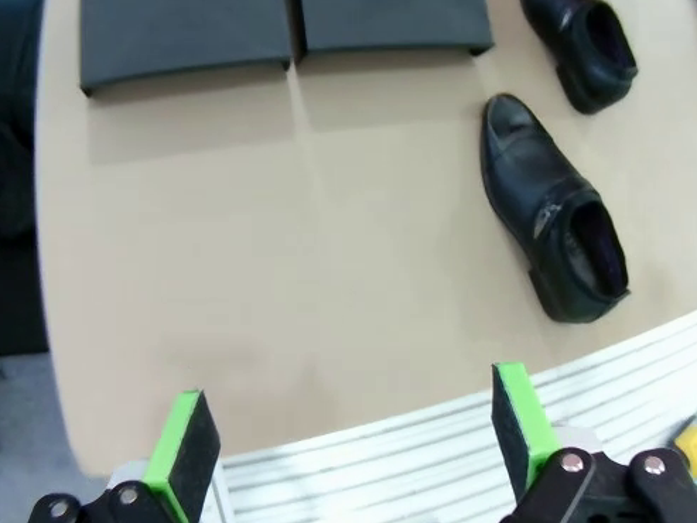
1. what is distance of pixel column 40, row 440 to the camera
approximately 47.3 inches
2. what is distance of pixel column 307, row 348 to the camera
approximately 19.3 inches
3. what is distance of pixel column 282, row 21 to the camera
approximately 18.5 inches
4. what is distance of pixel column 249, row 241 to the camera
approximately 19.6 inches
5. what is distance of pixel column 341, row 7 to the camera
approximately 19.1 inches
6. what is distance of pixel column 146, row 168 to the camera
approximately 19.3 inches
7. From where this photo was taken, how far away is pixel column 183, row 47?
approximately 17.7 inches
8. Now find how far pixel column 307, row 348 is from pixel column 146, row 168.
approximately 9.6 inches
